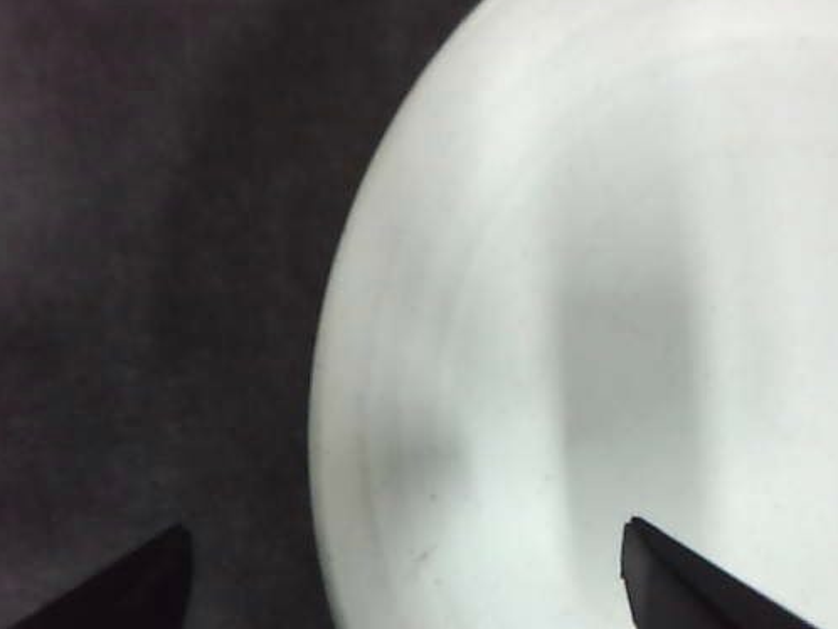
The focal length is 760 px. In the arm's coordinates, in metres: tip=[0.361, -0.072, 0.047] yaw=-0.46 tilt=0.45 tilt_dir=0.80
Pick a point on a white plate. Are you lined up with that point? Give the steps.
White plate: at (635, 280)
Going straight down, the gripper lands at: (407, 534)
Gap right in the image ~ 0.047 m
Gap up in the image ~ 0.047 m
Image right, in the arm's axes = (cos(yaw), sin(yaw)) = (cos(-0.46), sin(-0.46)) = (0.896, -0.444)
Image up, in the arm's axes = (-sin(yaw), cos(yaw)) = (0.444, 0.896)
Move = gap right * image right + gap up * image up = 0.047 * (0.896, -0.444) + 0.047 * (0.444, 0.896) = (0.063, 0.021) m
Goal = tip + move = (0.361, -0.072) + (0.063, 0.021) = (0.424, -0.051) m
Length of the move = sqrt(0.063**2 + 0.021**2) = 0.066 m
Lined up (within 0.02 m)? 0.066 >= 0.02, so no
